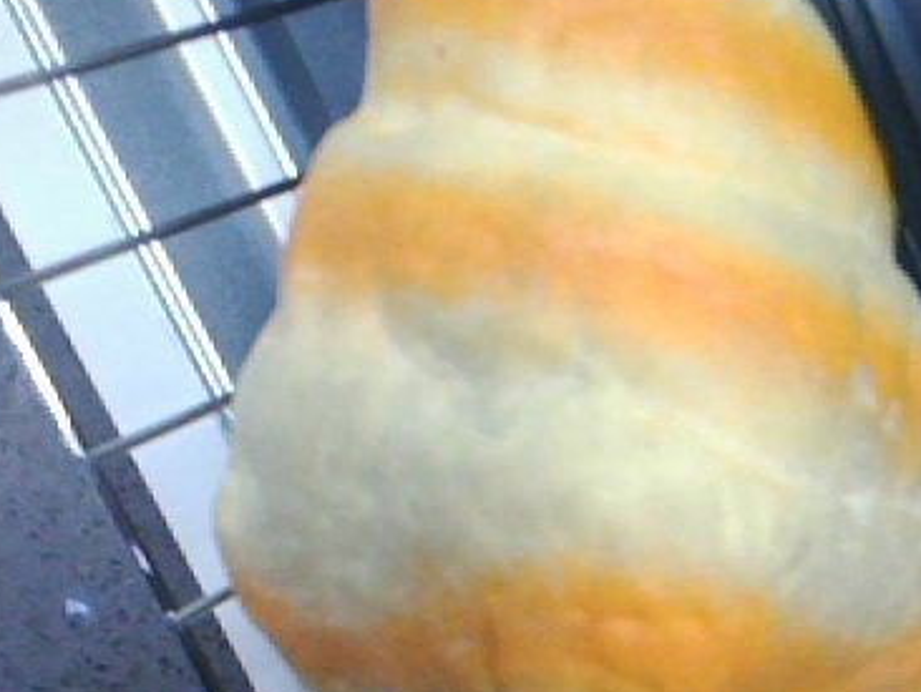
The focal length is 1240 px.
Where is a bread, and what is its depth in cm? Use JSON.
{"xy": [595, 479], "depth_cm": 10.1}
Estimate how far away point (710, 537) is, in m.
0.10
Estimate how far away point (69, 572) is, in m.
0.22
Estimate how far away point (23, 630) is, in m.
0.22
